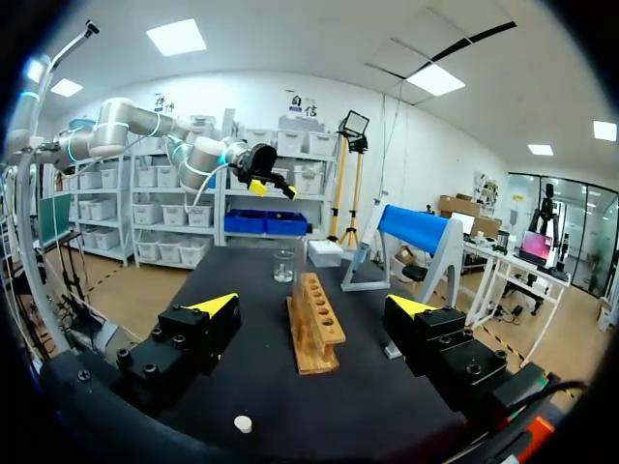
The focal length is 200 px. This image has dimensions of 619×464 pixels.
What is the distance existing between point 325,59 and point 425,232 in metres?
2.50

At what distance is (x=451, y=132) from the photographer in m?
2.88

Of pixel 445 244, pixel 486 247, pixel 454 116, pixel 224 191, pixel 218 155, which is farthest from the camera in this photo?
pixel 454 116

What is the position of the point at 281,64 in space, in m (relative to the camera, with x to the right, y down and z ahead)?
(-0.405, -2.070, 1.979)

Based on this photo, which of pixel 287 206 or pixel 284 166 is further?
pixel 287 206

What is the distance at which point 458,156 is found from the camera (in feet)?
9.84

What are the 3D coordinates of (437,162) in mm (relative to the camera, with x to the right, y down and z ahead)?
(2132, -1092, 2926)

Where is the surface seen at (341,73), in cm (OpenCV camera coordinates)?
(37.3, -201.7, 213.5)

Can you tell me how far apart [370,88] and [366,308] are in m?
3.04

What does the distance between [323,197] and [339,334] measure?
190.1cm

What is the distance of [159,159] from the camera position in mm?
2023

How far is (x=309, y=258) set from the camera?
32.87 inches

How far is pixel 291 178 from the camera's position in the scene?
2079 mm

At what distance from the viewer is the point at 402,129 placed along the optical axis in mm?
2689

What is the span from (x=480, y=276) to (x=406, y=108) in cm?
303.1

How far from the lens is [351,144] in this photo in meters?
2.26

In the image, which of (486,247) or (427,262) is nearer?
(486,247)

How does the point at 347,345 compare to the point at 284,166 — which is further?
the point at 284,166

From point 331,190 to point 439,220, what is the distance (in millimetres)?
2103

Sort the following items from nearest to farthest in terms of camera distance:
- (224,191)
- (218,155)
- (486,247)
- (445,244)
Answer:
1. (445,244)
2. (218,155)
3. (486,247)
4. (224,191)

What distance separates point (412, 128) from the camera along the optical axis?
271.8 cm

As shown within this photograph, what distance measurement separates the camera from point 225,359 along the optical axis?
0.28 m

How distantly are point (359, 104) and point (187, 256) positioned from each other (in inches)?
115.37
